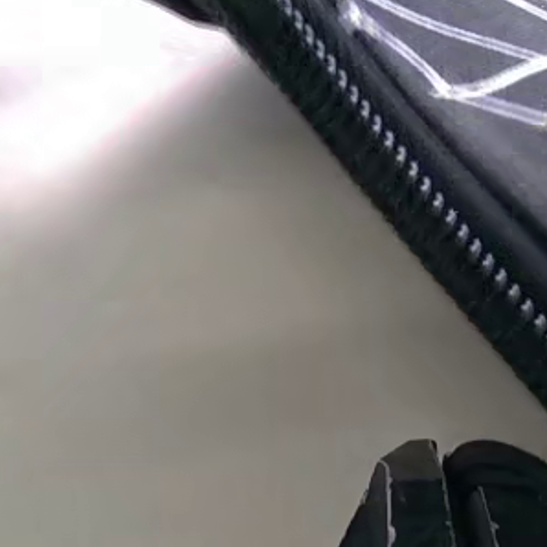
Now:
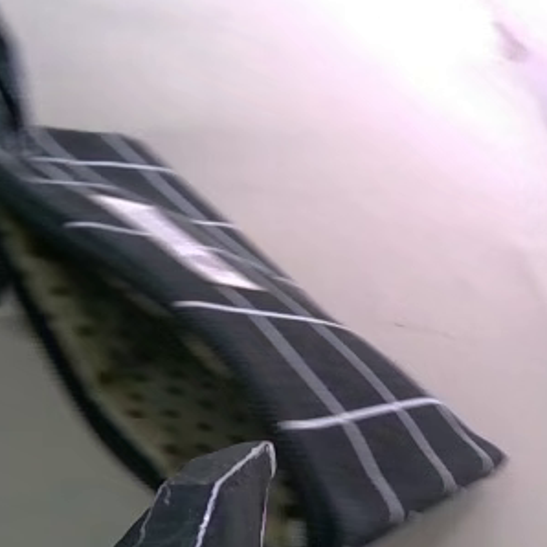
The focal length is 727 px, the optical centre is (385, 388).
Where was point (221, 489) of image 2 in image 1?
on the gripper
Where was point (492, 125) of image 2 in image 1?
out of view
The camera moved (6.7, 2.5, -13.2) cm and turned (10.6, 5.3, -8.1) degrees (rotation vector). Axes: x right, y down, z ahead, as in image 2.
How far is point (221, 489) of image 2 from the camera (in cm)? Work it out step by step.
In image 1: it moves with the camera, so can't triangulate
Estimated depth ≈ 7.8 cm
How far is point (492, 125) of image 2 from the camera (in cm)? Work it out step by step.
In image 1: out of view, so can't triangulate
Estimated depth ≈ 37.7 cm
